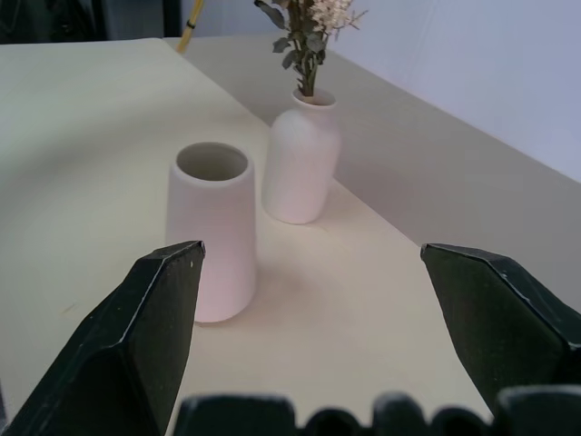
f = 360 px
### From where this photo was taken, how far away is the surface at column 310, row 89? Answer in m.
0.348 metres.

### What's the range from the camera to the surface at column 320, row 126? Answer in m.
0.348 metres.

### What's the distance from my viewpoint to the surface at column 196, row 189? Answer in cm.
22.4 centimetres.

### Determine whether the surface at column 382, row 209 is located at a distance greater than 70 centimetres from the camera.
No.

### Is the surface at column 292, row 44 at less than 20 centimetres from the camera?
No.

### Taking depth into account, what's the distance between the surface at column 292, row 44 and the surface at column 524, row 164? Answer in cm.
54.1 centimetres.

